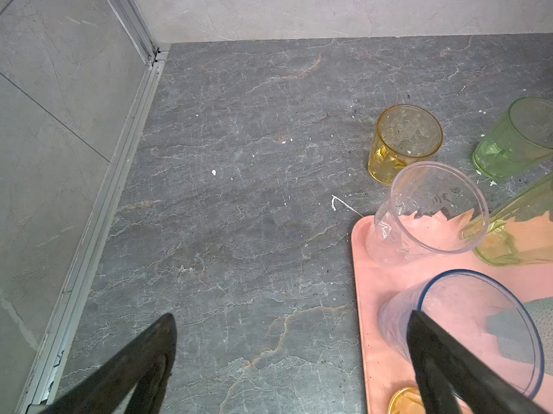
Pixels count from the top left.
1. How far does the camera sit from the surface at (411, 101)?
It's roughly 0.41 metres from the lens.
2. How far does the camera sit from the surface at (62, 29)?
It's roughly 0.38 metres from the lens.
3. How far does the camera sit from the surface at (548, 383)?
It's roughly 0.25 metres from the lens.
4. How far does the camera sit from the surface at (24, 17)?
It's roughly 0.33 metres from the lens.
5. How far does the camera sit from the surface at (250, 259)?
It's roughly 0.34 metres from the lens.
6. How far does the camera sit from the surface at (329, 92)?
It's roughly 0.44 metres from the lens.
